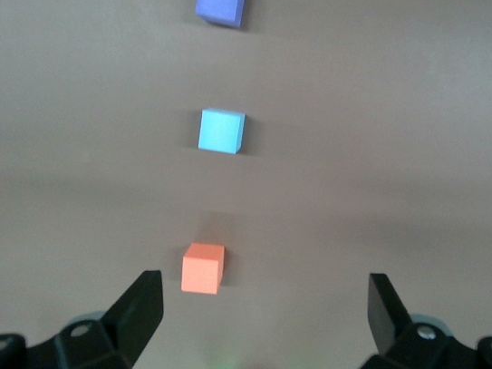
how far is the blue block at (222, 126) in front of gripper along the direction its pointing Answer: 39.1 cm.
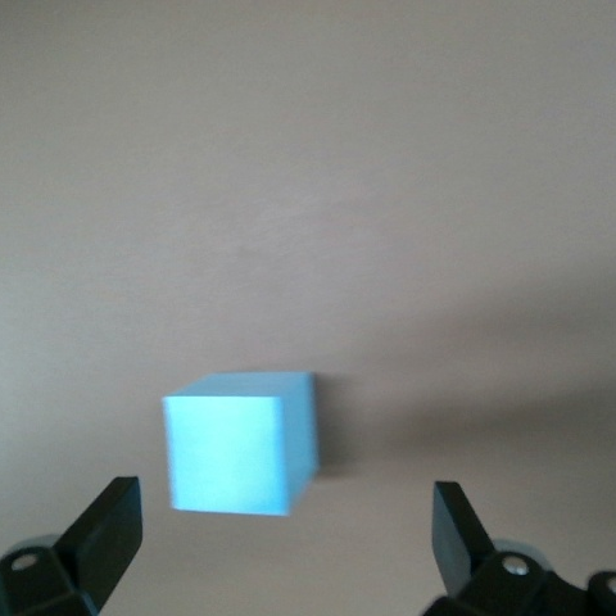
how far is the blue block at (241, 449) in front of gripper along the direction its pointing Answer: 8.3 cm.
